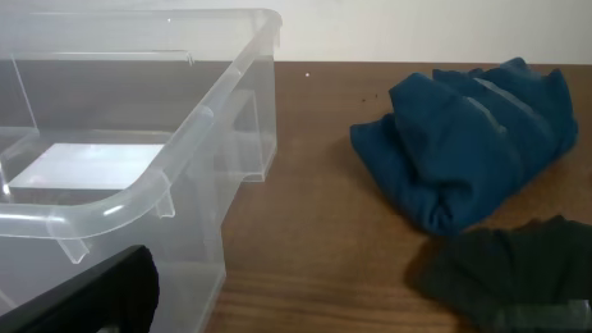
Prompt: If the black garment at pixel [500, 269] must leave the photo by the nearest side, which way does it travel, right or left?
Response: right

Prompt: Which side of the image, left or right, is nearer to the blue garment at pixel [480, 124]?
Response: right

